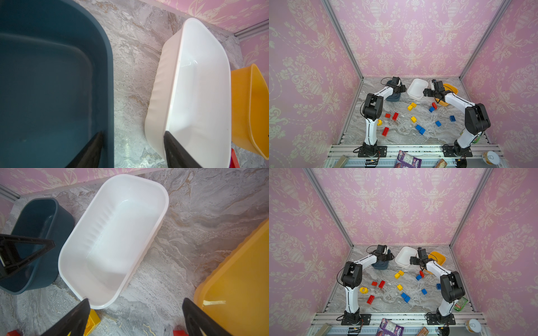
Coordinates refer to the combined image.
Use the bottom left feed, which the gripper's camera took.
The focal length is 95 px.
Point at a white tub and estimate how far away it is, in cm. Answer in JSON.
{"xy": [116, 237], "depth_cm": 24.6}
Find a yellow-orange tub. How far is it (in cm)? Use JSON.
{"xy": [239, 284], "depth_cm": 15.7}
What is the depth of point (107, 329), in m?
0.203
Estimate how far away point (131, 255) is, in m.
0.224
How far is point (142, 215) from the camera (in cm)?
24.2
